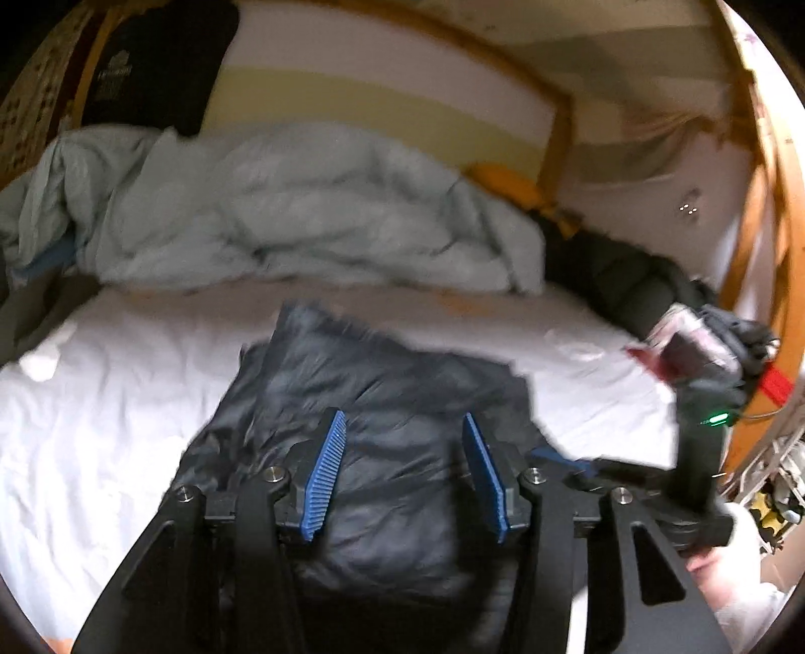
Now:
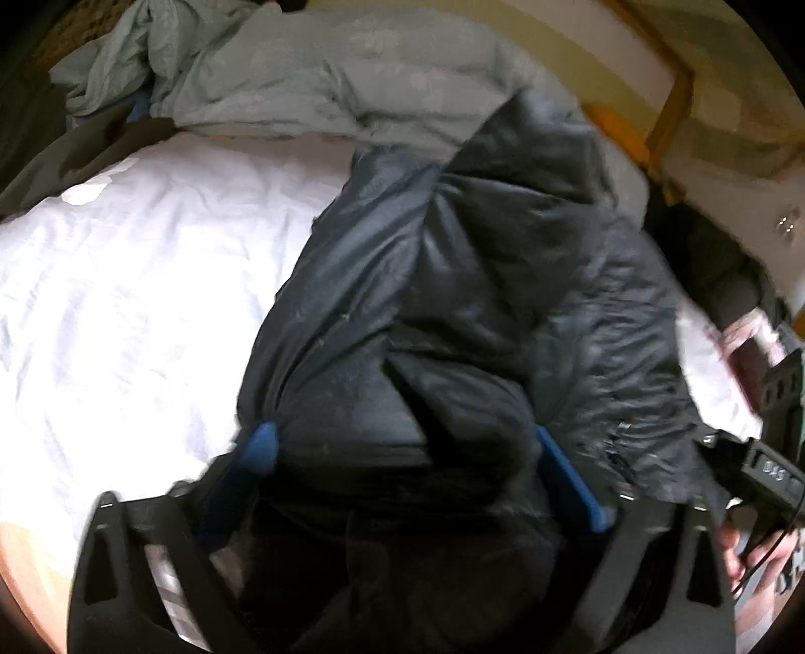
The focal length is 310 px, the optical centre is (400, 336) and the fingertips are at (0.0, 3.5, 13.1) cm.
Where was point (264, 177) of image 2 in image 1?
[181, 348]
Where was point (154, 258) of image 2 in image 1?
[118, 447]
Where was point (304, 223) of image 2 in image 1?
[217, 395]
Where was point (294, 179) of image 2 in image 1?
[203, 346]
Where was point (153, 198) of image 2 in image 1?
[99, 382]
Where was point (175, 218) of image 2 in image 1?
[122, 406]
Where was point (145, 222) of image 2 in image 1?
[100, 410]
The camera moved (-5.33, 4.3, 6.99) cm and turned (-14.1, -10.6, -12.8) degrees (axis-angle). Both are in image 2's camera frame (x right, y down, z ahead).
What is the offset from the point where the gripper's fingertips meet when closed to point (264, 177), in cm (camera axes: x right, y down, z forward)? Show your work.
Same point in image 1: (181, 348)
Lens distortion: too large to triangulate
Estimated depth: about 25.2 cm
Right of the camera: about -13.2 cm
Down from the camera: about -15.4 cm
Offset = (right, down, depth) - fingertips = (-13.2, -15.4, 25.2) - (0.0, 3.5, 13.1) = (-13.2, -18.9, 12.1) cm
Would closing now pinch that exact spot? no
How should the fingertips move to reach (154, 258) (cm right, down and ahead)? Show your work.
Same point in image 1: (118, 447)
Lens distortion: too large to triangulate
Estimated depth: about 14.7 cm
Right of the camera: about -15.7 cm
Down from the camera: about -5.0 cm
Offset = (right, down, depth) - fingertips = (-15.7, -5.0, 14.7) - (0.0, 3.5, 13.1) = (-15.7, -8.5, 1.6) cm
Would closing now pinch that exact spot? no
